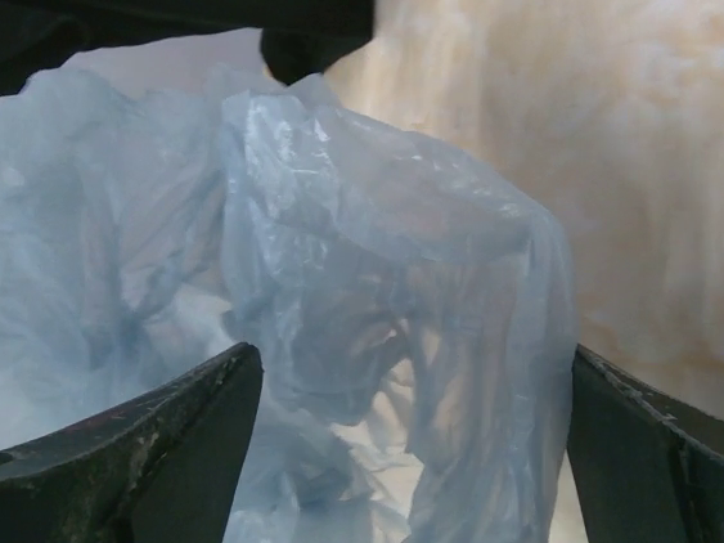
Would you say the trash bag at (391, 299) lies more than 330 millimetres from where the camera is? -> No
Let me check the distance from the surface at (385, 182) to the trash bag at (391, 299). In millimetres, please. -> 33 millimetres
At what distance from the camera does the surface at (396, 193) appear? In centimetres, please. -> 15.4 centimetres
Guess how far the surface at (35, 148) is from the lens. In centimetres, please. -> 18.8 centimetres
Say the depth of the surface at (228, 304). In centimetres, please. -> 17.5 centimetres
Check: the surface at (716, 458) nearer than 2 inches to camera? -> No
